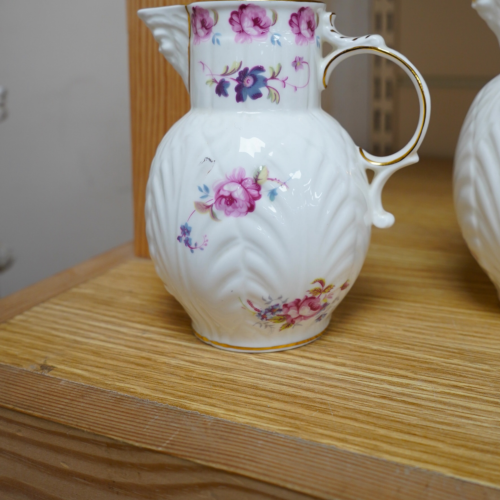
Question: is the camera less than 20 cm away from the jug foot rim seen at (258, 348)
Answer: No

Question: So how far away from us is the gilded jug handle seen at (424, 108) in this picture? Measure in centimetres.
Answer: Approximately 43.2 cm

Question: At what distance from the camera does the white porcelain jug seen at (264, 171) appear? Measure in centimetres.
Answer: Approximately 40.4 cm

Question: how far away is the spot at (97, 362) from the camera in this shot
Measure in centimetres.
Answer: Approximately 42.0 cm

